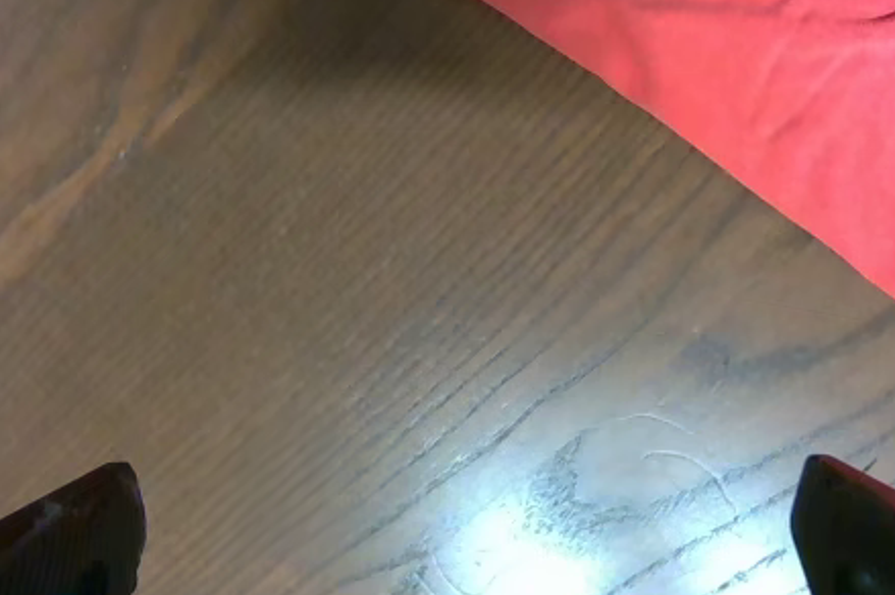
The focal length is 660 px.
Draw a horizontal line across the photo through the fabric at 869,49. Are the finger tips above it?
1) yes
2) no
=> 2
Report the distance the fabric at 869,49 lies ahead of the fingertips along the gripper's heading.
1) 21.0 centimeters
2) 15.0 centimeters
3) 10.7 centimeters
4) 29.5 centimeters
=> 2
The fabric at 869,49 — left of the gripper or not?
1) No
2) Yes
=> 1
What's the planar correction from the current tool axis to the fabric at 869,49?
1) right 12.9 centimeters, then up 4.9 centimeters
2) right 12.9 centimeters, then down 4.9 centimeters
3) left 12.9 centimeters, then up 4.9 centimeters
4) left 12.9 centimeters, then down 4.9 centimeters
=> 1
